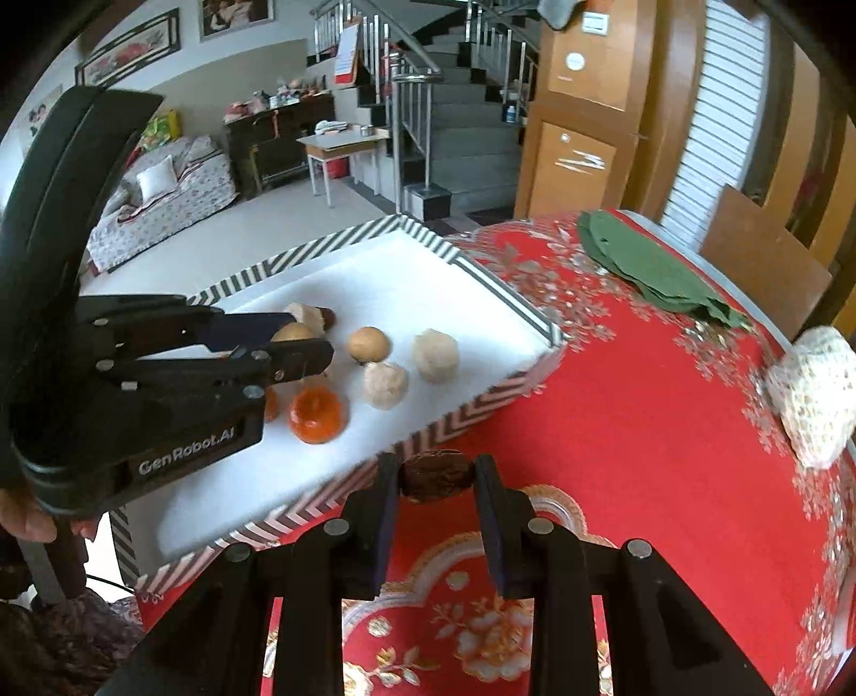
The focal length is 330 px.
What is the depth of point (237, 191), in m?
2.308
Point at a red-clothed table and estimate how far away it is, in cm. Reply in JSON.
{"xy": [642, 418], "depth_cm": 21.4}
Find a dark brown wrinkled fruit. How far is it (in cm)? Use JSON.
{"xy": [436, 474], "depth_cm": 11.2}
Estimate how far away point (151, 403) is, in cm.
6.5
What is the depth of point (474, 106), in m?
2.015
